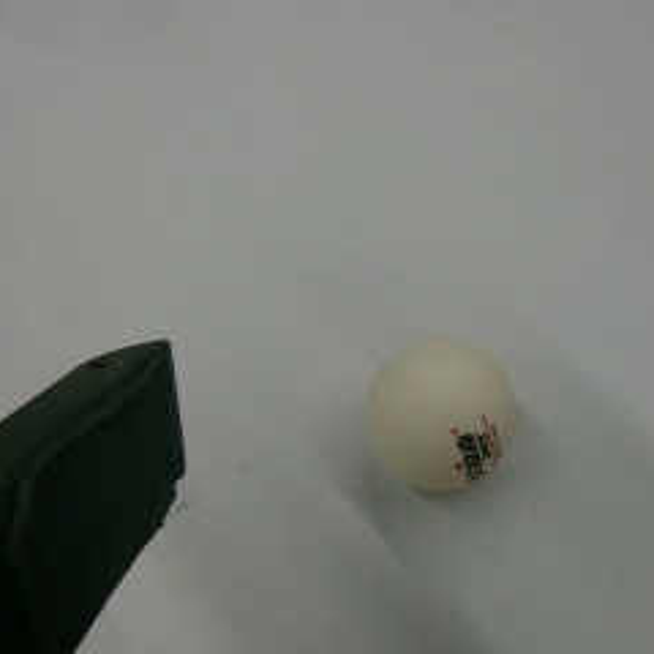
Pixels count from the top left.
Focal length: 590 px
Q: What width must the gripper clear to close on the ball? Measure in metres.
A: Roughly 0.038 m.
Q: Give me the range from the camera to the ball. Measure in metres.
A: Roughly 0.139 m.
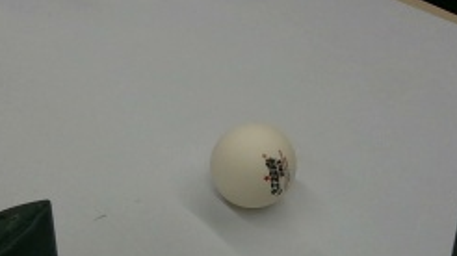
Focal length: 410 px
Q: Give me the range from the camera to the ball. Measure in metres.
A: Roughly 0.169 m.
